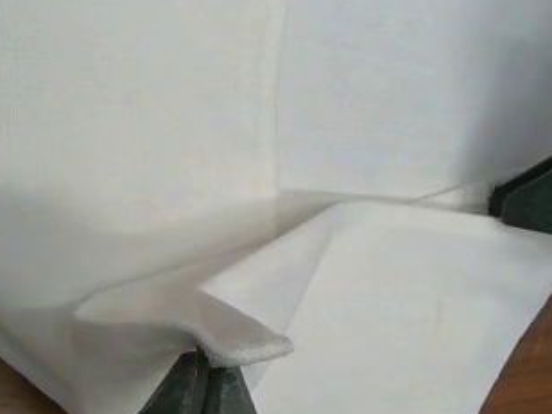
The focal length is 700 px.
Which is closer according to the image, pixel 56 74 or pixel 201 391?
pixel 201 391

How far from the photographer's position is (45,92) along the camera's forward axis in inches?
7.27

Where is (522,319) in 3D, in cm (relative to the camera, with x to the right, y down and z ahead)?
(11.9, 5.5, 33.8)

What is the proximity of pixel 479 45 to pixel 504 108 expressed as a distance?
3.4 cm

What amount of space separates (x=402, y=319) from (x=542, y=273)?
9.3 centimetres

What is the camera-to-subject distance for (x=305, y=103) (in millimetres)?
248

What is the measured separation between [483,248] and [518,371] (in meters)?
0.088

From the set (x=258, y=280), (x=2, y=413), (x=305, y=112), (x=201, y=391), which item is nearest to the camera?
(x=201, y=391)

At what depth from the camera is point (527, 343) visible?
14.11 inches

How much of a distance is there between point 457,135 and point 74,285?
0.187 meters

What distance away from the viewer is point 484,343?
12.64 inches

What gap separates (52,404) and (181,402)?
0.096 metres

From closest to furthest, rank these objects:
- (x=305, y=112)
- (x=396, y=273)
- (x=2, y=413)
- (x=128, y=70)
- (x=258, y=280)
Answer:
(x=2, y=413)
(x=128, y=70)
(x=258, y=280)
(x=305, y=112)
(x=396, y=273)

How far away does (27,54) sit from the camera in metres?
0.182

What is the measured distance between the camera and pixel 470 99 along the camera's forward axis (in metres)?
0.314

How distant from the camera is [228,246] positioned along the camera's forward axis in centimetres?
22.5

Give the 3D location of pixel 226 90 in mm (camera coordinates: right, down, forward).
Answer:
(-16, -37, 225)

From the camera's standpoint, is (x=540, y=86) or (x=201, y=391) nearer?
(x=201, y=391)

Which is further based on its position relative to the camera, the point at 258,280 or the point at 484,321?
the point at 484,321

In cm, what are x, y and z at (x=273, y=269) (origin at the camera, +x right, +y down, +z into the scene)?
(-0.1, 2.1, 23.1)

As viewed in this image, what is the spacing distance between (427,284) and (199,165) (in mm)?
121

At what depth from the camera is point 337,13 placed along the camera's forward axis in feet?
0.845

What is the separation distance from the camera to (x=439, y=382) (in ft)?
0.981
